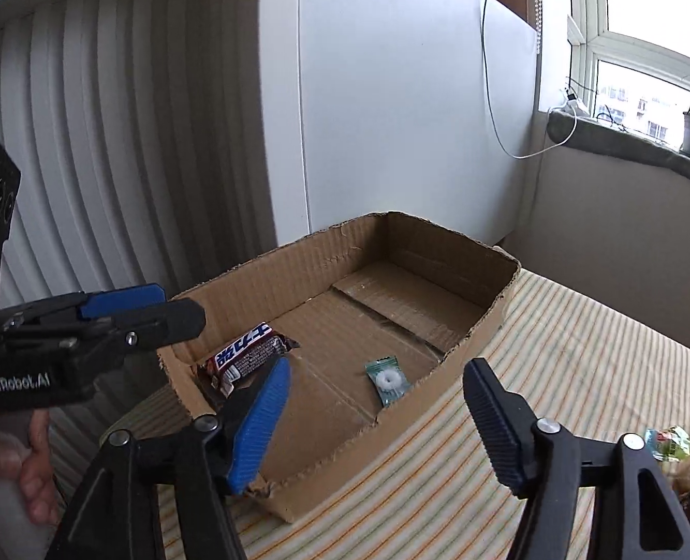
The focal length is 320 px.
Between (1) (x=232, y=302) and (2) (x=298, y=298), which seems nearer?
(1) (x=232, y=302)

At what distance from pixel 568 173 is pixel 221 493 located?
0.785 m

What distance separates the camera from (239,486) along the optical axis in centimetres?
6.3

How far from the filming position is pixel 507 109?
47.5 centimetres

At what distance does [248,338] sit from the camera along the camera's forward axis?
0.760ft

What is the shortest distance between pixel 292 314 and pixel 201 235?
0.166 meters

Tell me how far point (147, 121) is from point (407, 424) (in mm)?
364

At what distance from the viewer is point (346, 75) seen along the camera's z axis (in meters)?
0.250

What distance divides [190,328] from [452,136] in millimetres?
415

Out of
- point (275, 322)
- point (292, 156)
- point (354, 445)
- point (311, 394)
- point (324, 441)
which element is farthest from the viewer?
point (275, 322)

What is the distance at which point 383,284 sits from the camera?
0.323 meters

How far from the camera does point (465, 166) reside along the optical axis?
1.493 feet

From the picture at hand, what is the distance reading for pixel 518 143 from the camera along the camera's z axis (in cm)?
56.2

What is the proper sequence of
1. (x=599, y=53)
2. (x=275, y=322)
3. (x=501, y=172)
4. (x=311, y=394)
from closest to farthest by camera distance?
(x=311, y=394), (x=275, y=322), (x=501, y=172), (x=599, y=53)

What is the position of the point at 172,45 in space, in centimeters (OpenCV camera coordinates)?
(-18.8, -24.3, 22.9)

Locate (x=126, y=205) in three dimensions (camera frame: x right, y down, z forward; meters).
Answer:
(-0.242, -0.080, 0.283)

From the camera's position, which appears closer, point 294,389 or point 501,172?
point 294,389

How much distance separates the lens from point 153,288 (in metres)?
0.160

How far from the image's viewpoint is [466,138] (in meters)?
0.424

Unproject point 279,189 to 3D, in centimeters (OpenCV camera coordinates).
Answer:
(-5.5, -7.4, 25.1)

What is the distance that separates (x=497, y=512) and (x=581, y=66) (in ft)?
4.956

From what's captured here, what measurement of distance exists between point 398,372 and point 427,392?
2.03 inches

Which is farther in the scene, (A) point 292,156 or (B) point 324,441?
(A) point 292,156
